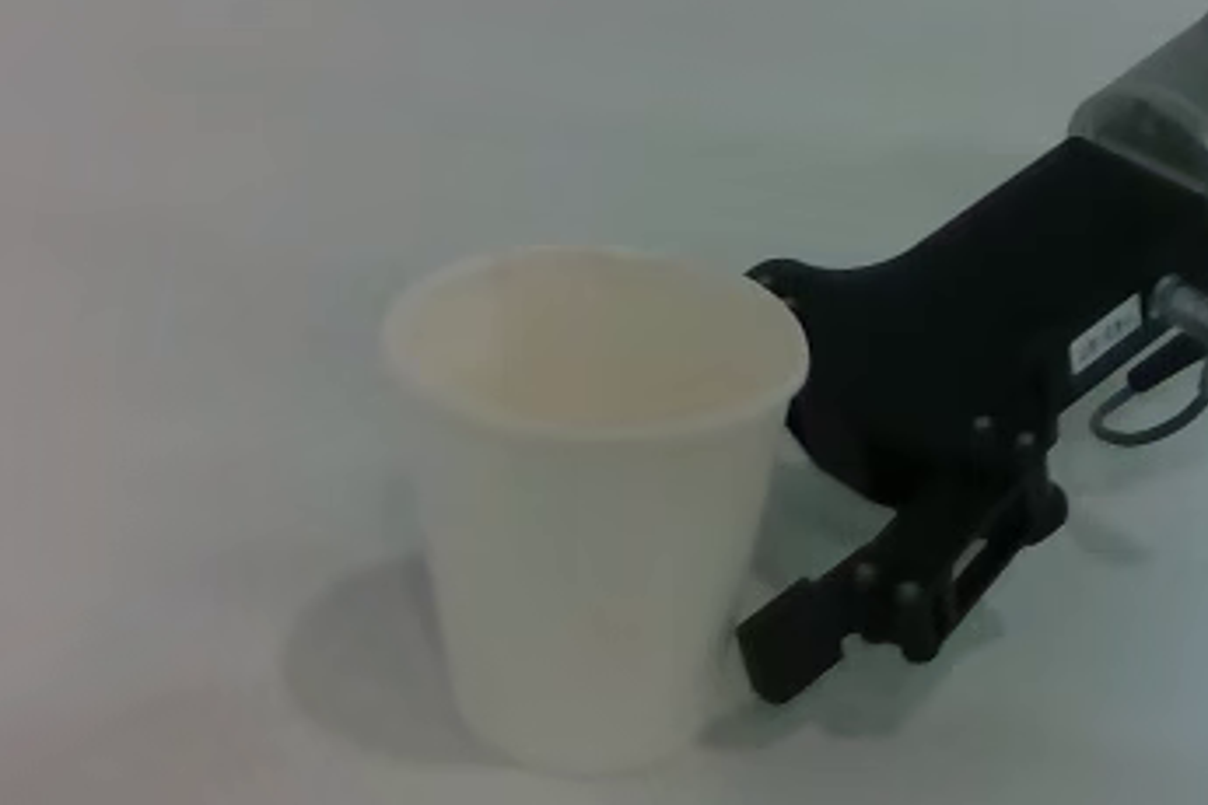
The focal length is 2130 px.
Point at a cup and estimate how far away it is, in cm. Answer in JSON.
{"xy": [589, 509], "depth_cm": 37.0}
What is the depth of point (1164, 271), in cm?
43.7
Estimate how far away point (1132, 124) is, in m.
0.451
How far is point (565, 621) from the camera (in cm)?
38.7
